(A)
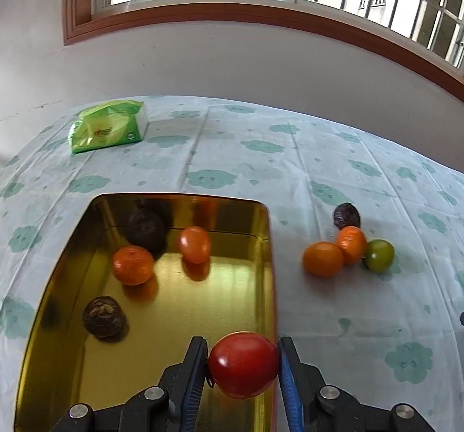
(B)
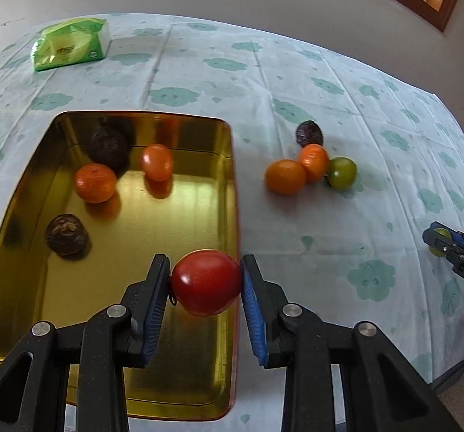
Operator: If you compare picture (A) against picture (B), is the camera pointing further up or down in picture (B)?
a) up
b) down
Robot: b)
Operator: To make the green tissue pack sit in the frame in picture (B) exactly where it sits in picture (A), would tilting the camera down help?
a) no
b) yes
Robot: a)
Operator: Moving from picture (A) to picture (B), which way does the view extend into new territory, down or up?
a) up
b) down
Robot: b)
